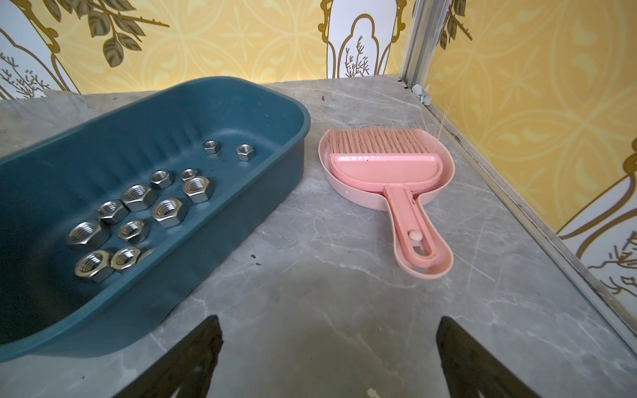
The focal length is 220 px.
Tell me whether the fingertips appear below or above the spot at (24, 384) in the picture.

above

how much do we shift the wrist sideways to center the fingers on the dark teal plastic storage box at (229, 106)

left: 4.7 inches

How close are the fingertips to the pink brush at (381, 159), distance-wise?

7.8 inches

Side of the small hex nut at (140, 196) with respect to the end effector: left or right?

left

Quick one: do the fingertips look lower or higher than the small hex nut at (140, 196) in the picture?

lower

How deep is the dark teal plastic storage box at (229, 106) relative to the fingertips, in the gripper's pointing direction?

9.2 inches

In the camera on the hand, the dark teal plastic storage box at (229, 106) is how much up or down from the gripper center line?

up: 2.4 inches

